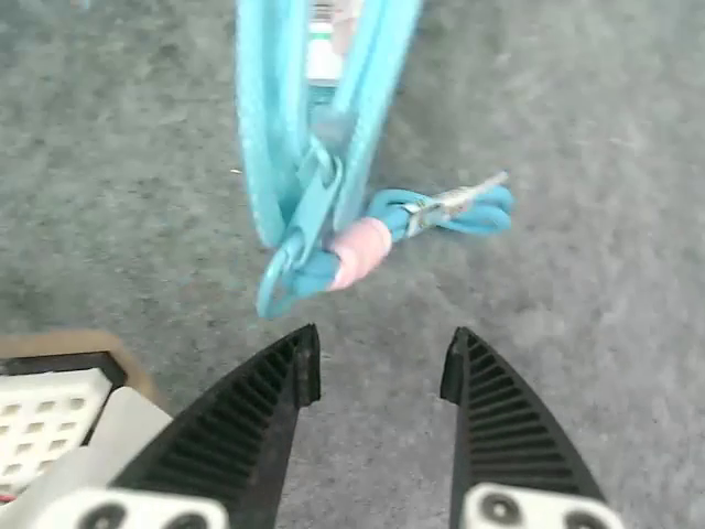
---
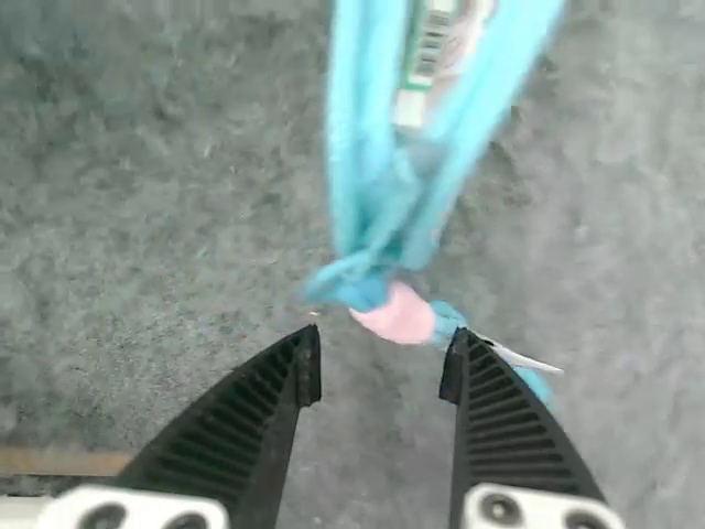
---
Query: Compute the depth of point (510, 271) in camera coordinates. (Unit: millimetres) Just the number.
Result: 214
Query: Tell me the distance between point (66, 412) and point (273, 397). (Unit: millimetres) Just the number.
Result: 117
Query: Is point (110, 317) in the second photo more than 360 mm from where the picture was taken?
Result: No.
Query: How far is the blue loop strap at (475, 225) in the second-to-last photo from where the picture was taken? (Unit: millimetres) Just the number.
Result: 226
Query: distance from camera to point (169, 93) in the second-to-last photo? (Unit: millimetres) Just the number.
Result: 182
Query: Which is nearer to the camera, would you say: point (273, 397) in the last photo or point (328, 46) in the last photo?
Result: point (273, 397) in the last photo
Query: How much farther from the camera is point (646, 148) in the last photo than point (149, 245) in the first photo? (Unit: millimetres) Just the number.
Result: 36
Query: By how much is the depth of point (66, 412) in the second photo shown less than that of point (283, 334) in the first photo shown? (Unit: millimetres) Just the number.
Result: 31
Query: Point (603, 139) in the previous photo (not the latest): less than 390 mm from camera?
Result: Yes.
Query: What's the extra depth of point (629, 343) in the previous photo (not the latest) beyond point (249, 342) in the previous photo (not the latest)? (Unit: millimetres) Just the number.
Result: 59
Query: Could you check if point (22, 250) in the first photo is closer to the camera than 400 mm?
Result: Yes.
